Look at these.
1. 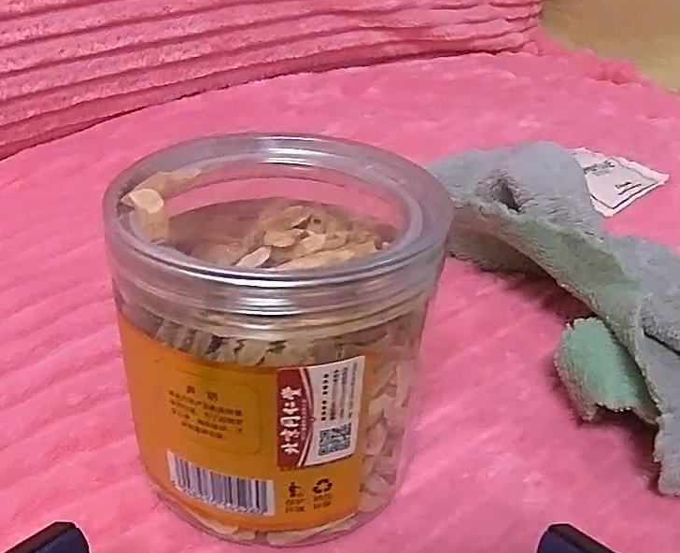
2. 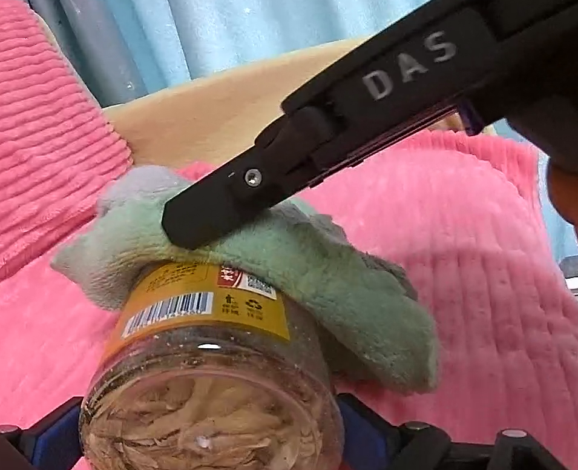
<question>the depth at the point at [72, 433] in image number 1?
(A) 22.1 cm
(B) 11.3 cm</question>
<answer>(A)</answer>
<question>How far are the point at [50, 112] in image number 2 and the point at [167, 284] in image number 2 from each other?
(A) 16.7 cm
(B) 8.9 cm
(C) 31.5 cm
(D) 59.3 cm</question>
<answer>(D)</answer>
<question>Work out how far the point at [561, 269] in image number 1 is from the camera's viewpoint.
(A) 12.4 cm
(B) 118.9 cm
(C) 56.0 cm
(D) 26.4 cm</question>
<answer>(D)</answer>
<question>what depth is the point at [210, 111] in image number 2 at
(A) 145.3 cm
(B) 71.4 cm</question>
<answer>(B)</answer>
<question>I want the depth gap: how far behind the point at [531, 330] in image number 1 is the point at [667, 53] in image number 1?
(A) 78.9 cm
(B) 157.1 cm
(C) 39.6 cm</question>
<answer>(C)</answer>
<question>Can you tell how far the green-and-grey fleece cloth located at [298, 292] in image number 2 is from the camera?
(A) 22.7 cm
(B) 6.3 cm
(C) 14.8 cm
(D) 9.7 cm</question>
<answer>(C)</answer>
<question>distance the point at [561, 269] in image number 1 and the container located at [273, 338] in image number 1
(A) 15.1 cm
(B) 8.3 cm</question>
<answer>(A)</answer>
